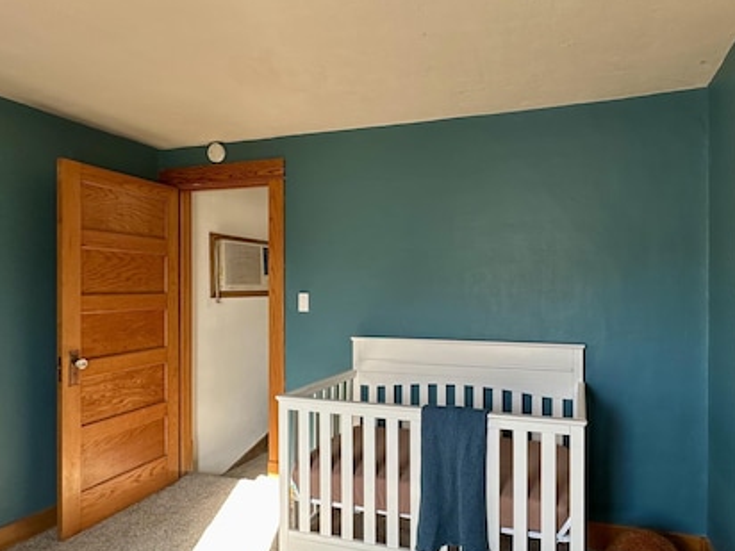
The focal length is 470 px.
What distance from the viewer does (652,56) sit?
1.75m

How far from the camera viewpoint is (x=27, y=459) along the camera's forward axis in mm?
2696

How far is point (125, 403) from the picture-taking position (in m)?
2.91

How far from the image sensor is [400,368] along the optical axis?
8.53 feet

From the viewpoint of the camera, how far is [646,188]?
6.90 feet

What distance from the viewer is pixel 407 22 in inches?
64.9

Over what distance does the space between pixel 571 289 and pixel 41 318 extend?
278 centimetres

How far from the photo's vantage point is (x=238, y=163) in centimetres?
316

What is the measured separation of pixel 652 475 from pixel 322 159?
2.50 meters

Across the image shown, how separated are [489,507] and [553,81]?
1.83 m

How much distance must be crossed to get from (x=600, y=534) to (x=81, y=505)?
8.70ft

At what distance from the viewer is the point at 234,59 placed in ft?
6.63

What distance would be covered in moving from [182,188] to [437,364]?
2.09 m

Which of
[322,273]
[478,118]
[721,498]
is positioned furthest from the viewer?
[322,273]

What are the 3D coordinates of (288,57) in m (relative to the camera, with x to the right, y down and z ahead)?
(-0.29, -0.87, 1.98)

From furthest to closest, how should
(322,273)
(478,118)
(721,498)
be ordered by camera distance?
1. (322,273)
2. (478,118)
3. (721,498)

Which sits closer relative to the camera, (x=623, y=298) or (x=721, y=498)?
(x=721, y=498)

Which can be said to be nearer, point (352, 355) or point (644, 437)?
point (644, 437)

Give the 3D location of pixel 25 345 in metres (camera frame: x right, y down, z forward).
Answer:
(-1.70, 0.36, 2.71)

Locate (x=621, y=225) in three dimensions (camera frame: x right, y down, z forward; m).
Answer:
(1.27, -0.25, 2.16)

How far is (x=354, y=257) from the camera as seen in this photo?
2.84m

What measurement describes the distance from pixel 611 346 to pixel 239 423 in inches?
114
